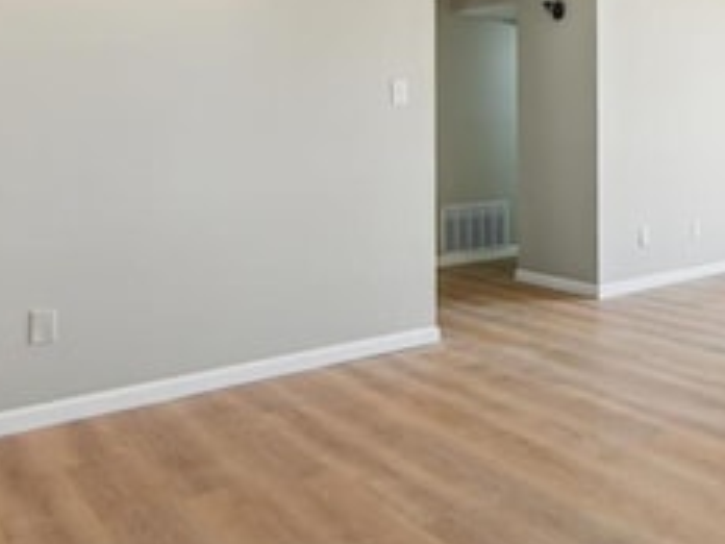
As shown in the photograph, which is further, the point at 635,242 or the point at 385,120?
the point at 635,242

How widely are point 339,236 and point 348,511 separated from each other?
1806 millimetres

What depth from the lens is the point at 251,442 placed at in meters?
3.45

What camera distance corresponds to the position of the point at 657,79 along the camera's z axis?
5.28 m

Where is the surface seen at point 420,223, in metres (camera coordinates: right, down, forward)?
(0.35, -0.28, 4.50)

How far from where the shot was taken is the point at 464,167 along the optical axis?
707 cm

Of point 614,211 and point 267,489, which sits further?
point 614,211

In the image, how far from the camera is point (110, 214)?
3.83 m

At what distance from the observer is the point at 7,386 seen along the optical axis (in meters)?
3.79

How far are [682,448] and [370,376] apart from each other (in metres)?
1.68

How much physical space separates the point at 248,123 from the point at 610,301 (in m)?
2.68

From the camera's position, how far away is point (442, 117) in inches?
272

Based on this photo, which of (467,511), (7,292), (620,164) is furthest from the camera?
(620,164)

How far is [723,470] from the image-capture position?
8.72 feet

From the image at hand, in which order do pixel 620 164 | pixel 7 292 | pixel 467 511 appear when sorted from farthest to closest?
pixel 620 164 > pixel 7 292 > pixel 467 511

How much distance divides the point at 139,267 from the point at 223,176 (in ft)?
1.73

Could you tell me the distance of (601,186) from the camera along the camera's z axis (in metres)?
5.17

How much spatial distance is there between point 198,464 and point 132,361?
847mm

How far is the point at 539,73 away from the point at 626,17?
2.63ft

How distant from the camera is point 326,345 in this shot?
436 centimetres

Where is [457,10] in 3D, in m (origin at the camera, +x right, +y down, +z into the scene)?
(0.80, -2.21, 6.39)

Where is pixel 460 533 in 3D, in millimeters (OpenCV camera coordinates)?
(329, 765, 2533)

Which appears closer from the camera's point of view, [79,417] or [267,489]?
[267,489]
